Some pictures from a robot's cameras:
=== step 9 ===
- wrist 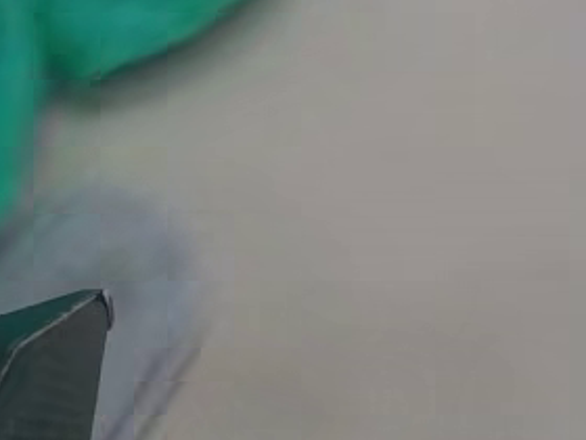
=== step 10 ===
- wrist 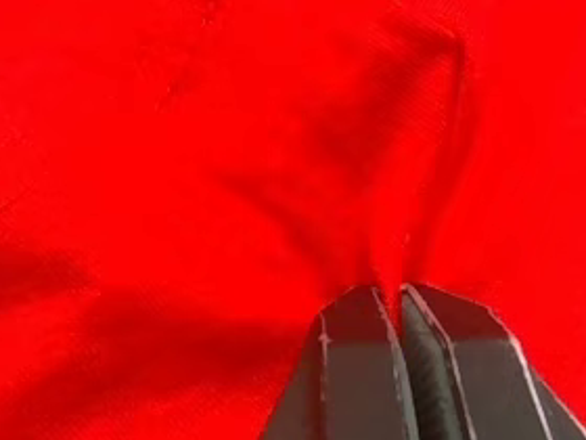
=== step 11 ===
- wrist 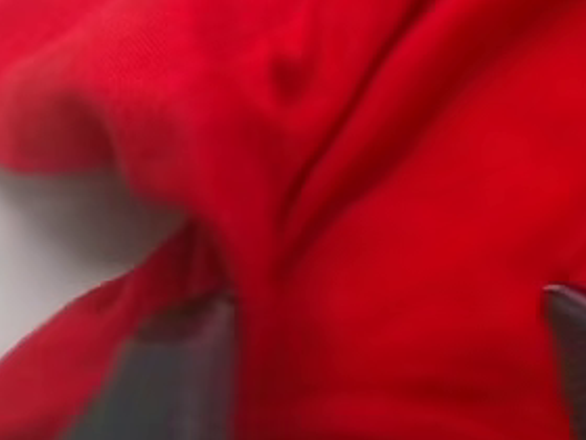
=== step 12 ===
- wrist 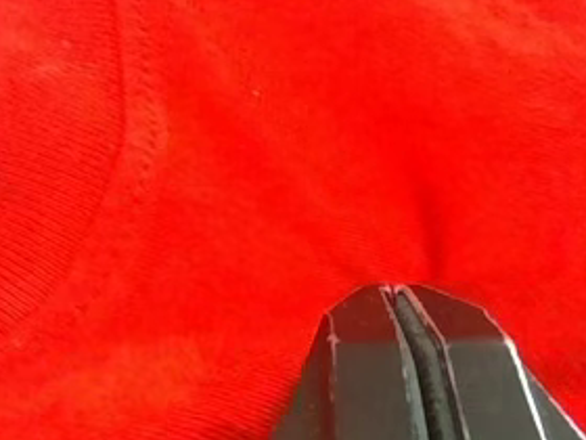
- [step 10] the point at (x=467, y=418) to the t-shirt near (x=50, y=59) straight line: 7.2 centimeters
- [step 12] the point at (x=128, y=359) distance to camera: 9.3 centimeters
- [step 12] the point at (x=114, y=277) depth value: 9.8 centimeters
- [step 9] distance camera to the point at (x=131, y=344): 18.3 centimeters
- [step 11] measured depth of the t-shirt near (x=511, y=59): 12.5 centimeters
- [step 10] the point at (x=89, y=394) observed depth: 8.9 centimeters
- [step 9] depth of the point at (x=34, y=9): 24.2 centimeters
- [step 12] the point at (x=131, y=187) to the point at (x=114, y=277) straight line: 1.2 centimeters
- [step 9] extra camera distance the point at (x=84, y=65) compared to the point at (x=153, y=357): 5.7 centimeters
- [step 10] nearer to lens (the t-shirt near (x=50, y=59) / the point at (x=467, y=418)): The point at (x=467, y=418)
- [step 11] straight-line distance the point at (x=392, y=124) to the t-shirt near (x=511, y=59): 2.2 centimeters
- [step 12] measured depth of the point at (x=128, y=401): 8.9 centimeters
